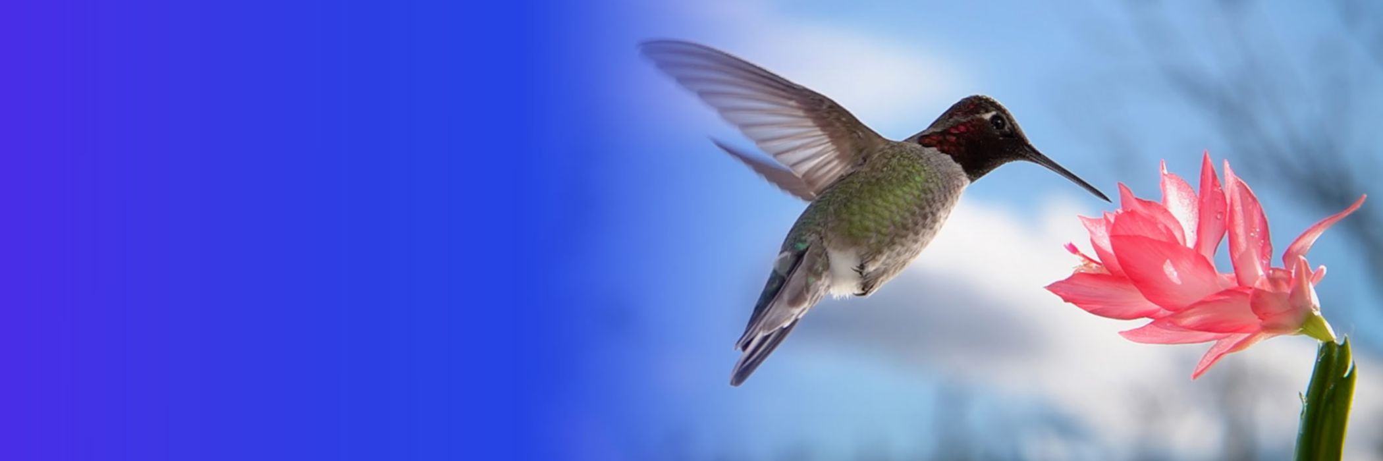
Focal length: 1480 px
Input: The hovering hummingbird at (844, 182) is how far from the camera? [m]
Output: ~0.375m
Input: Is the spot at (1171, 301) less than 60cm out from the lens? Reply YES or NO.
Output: YES
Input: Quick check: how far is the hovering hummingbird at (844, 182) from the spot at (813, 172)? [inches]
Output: ~0.6in
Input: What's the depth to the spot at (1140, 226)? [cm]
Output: ~25.7cm
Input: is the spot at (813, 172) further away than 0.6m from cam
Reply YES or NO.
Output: NO
